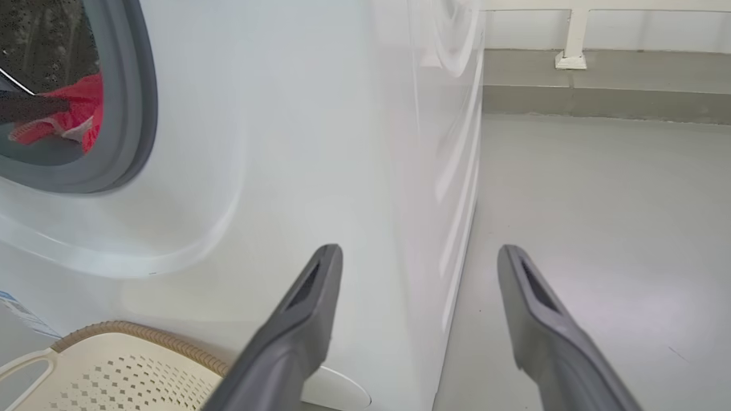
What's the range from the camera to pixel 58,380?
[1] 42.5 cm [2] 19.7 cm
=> 1
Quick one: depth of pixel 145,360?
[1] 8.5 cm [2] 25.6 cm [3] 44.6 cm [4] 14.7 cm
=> 3
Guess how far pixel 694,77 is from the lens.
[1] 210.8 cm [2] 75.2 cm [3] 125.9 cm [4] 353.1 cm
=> 2
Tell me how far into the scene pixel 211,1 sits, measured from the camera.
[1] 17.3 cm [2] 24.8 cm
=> 1
